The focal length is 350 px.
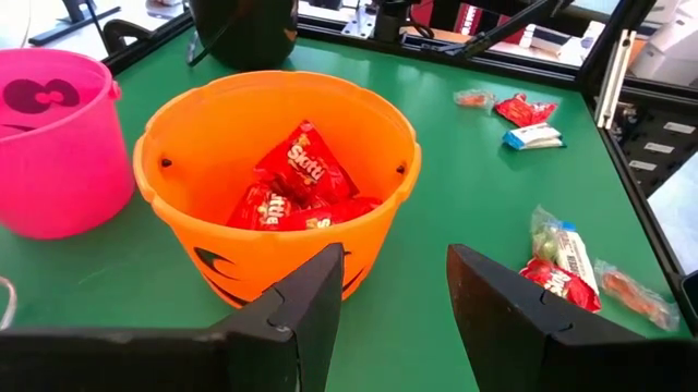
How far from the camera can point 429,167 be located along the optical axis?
1.416 ft

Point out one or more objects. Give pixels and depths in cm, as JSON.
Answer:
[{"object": "orange bucket", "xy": [277, 196], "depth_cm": 31.3}]

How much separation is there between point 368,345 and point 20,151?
280 mm

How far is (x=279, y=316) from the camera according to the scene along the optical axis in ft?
0.21

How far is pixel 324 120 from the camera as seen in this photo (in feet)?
0.98

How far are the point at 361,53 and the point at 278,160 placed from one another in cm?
40.3

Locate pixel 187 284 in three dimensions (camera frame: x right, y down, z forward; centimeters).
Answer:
(-13.8, 7.1, 29.5)

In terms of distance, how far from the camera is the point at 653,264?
1.184ft

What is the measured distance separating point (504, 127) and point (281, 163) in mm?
354

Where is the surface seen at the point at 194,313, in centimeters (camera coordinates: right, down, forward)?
(-12.5, 9.0, 27.9)

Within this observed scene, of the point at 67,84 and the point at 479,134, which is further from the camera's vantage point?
the point at 479,134

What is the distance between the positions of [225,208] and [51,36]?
2983 millimetres

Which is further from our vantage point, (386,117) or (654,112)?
(654,112)

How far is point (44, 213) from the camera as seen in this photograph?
0.29 metres

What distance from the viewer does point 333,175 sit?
11.80 inches

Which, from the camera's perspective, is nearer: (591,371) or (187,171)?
(591,371)

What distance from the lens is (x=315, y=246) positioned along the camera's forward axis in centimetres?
17.9

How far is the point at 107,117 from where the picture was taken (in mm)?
282
